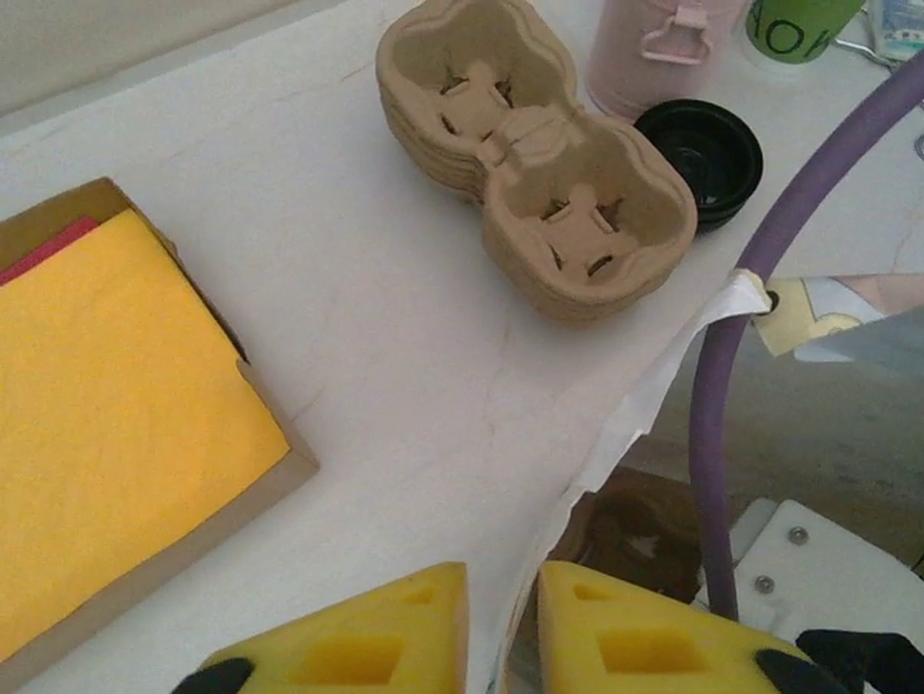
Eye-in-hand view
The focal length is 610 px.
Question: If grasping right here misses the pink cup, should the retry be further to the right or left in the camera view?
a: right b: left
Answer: a

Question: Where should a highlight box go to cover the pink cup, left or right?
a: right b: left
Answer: a

